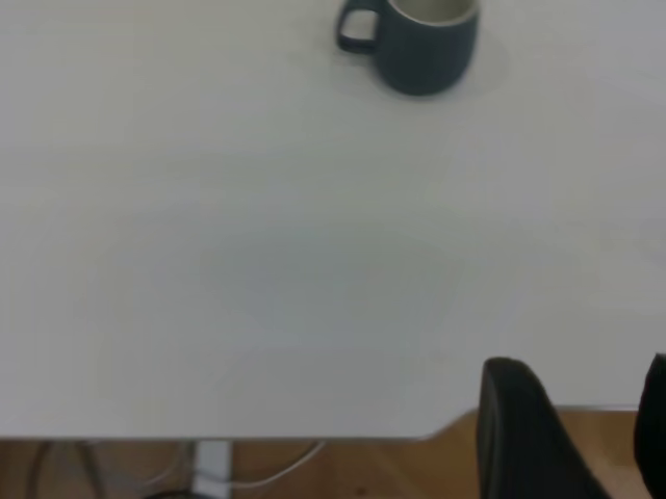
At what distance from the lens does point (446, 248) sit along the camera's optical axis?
529 mm

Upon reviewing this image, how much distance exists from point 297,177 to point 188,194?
9.3 cm

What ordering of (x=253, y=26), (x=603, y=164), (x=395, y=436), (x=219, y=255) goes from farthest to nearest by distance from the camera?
(x=253, y=26) > (x=603, y=164) > (x=219, y=255) > (x=395, y=436)

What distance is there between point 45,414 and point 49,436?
0.02 m

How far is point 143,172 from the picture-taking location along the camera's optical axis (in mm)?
548

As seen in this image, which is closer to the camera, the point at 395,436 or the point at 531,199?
the point at 395,436

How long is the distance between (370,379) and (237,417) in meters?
0.10

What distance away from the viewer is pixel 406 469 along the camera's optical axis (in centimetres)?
52.9

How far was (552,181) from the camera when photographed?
1.840 feet

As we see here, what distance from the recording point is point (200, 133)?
1.860 feet

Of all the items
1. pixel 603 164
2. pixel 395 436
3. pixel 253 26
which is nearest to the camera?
pixel 395 436

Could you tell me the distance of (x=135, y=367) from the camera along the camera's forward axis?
47.8 cm

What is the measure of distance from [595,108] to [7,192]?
0.52m

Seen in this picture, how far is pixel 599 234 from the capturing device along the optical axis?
0.54 meters

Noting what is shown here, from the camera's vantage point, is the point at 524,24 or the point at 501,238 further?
the point at 524,24

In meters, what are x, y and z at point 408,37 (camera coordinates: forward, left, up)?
(0.534, -0.057, 0.183)

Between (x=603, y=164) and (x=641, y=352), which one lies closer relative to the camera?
(x=641, y=352)

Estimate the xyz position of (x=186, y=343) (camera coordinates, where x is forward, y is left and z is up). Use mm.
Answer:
(487, 117, -66)

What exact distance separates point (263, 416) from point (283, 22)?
1.251 ft

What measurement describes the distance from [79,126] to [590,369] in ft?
1.55

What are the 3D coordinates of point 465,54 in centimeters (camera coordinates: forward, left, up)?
(56.7, -11.1, 18.0)

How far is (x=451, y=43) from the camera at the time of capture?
1.771ft

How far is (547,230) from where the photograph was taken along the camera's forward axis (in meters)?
0.54
